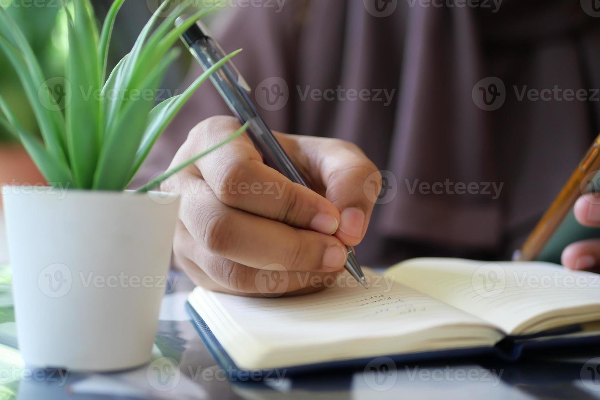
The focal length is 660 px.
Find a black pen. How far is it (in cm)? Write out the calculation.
Location: (250, 115)
Edges: (181, 19), (367, 285)
Size in the image = sqrt((367 - 181)^2 + (285 - 19)^2) = 325 px
True size: about 13.6 cm
Depth = focal length * true size / size in the image = 660 * 13.6 / 325 = 27.6 cm
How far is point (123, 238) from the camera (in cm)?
19.2
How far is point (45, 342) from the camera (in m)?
0.194
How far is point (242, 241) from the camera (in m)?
0.244
